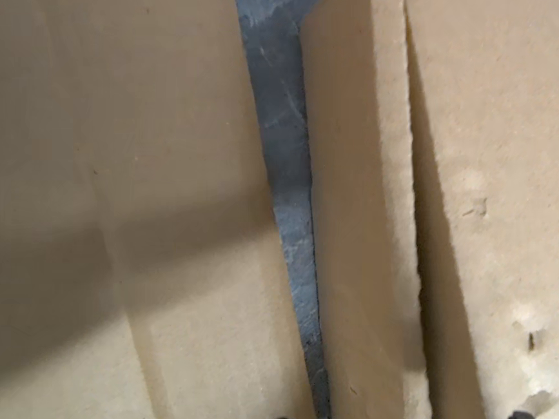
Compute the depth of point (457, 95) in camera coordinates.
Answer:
About 9.9 cm.
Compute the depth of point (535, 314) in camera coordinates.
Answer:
About 10.2 cm.
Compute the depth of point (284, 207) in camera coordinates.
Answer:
About 14.9 cm.
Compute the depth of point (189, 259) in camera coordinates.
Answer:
About 14.0 cm.
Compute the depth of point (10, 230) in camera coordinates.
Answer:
About 12.6 cm.
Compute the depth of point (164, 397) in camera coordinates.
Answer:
About 14.1 cm.
